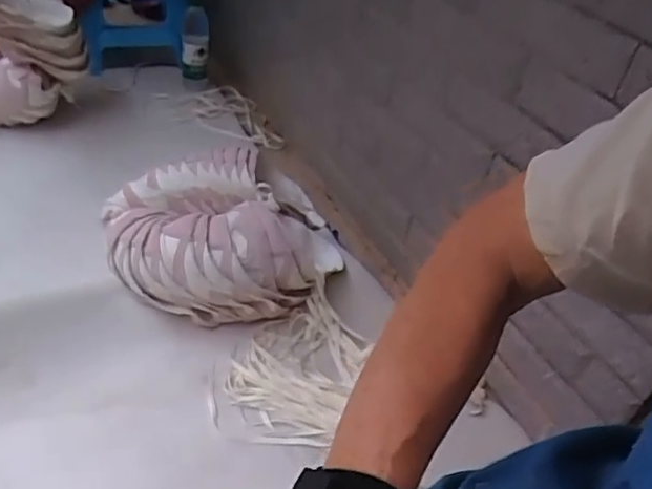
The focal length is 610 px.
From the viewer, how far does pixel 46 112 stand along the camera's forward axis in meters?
1.368

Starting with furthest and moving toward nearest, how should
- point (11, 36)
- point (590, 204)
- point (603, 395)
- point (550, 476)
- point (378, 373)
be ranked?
point (11, 36), point (603, 395), point (550, 476), point (378, 373), point (590, 204)

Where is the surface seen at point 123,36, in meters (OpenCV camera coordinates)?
(-0.527, -0.542, 1.581)

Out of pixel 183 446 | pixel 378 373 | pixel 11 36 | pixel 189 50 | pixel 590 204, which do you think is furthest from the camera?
pixel 189 50

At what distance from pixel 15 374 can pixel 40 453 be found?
130mm

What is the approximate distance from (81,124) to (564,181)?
4.357ft

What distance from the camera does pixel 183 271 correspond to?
880 mm

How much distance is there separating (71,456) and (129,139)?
0.863 metres

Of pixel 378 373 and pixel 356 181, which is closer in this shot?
pixel 378 373

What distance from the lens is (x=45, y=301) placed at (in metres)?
0.920

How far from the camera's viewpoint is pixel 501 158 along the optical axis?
808 millimetres

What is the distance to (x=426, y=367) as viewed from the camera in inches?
12.87

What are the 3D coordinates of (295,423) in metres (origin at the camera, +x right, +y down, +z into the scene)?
(-0.043, 0.253, 0.867)

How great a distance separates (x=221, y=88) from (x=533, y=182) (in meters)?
1.395

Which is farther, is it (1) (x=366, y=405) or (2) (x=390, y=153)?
(2) (x=390, y=153)

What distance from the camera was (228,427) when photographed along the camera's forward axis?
0.852 m

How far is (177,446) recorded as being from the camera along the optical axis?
82.3 cm

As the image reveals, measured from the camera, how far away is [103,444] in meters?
0.817

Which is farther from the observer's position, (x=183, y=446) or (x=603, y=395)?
(x=183, y=446)

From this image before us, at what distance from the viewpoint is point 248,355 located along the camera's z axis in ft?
3.090

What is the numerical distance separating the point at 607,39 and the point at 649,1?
0.051 m

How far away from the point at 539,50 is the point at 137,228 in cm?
61.7

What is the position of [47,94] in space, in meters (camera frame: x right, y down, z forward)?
(-0.606, -0.326, 1.319)
